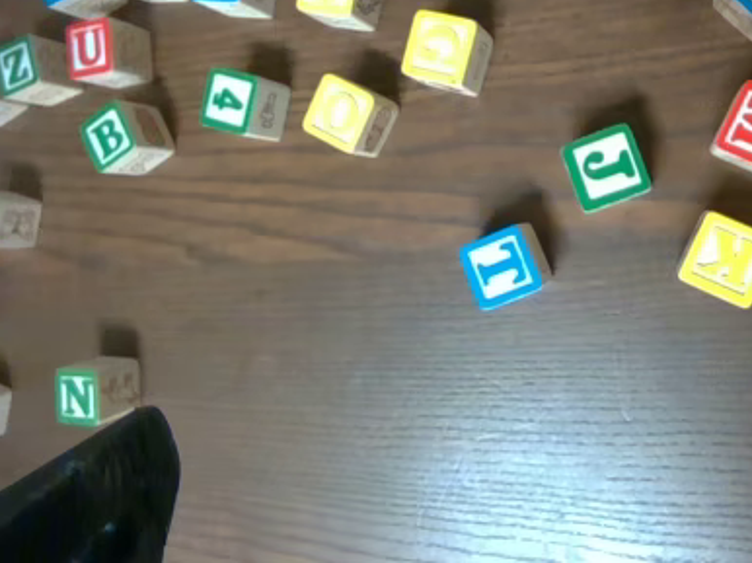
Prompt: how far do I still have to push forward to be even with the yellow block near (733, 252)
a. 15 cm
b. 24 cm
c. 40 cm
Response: a. 15 cm

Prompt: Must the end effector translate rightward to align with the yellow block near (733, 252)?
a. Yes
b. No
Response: a. Yes

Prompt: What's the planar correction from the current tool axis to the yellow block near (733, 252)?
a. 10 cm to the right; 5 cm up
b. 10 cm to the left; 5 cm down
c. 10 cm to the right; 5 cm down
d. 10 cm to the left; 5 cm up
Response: c. 10 cm to the right; 5 cm down

